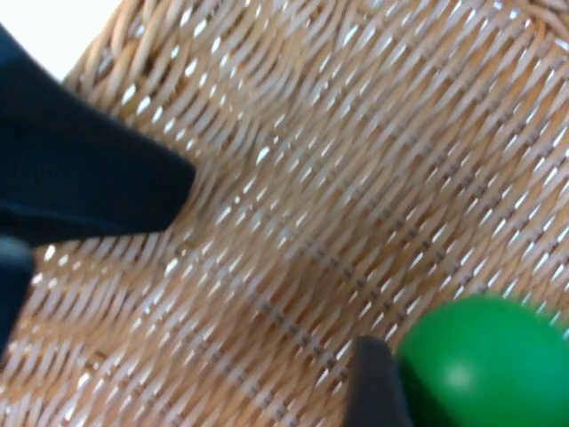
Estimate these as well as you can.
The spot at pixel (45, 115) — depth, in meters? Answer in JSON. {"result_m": 0.11}
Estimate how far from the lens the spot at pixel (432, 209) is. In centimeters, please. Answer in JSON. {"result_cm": 18}
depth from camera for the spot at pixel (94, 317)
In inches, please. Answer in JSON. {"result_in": 7}
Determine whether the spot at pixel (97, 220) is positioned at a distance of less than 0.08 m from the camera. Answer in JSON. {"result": false}
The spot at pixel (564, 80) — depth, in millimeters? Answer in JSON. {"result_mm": 183}
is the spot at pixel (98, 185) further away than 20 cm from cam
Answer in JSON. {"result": false}
